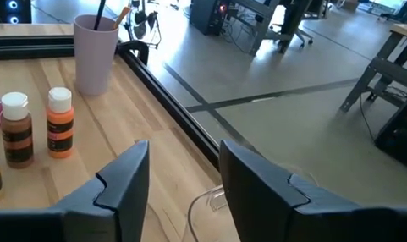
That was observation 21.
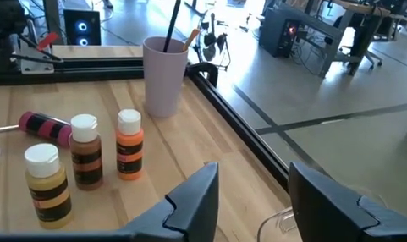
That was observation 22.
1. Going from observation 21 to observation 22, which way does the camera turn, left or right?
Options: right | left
left
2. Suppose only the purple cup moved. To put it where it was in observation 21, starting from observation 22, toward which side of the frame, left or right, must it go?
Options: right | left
left
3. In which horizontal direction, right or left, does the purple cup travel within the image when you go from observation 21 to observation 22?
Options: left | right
right
